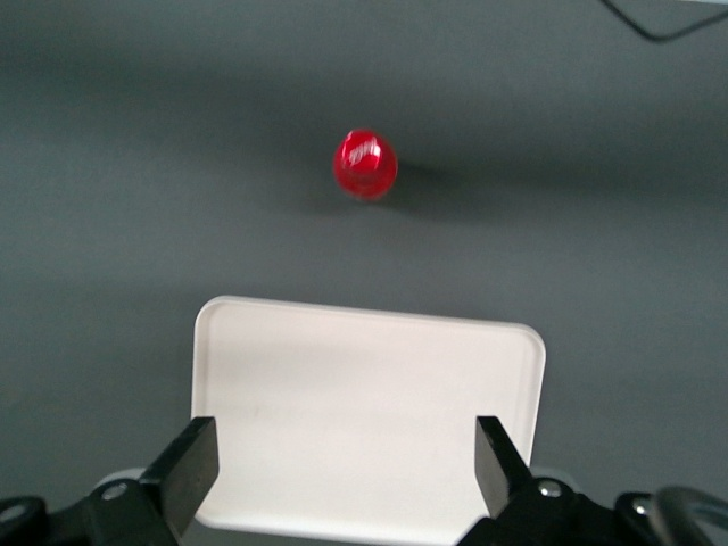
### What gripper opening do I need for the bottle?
5.4 centimeters

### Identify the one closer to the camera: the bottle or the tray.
the bottle

